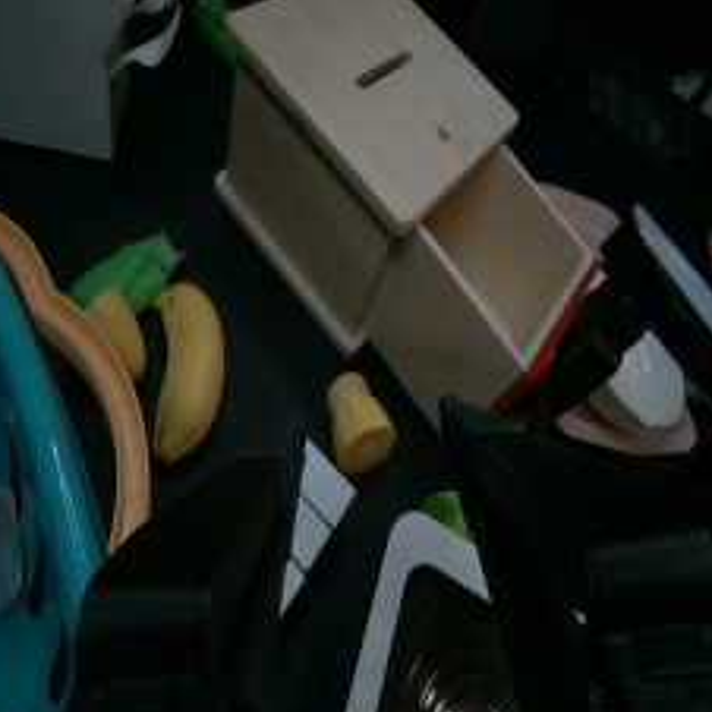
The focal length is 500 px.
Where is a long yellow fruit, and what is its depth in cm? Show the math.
Position in the image: (187, 407)
Endpoints: (166, 373), (223, 374)
Size in the image = √((223 - 166)² + (374 - 373)²) = 57 px
True size ≈ 3.1 cm
Distance = focal length × true size / size in the image = 500 × 3.1 / 57 = 27.2 cm
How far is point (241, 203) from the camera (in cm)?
35.0
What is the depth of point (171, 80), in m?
0.399
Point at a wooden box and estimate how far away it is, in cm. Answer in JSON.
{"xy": [370, 162], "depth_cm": 27.1}
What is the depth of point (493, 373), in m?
0.280
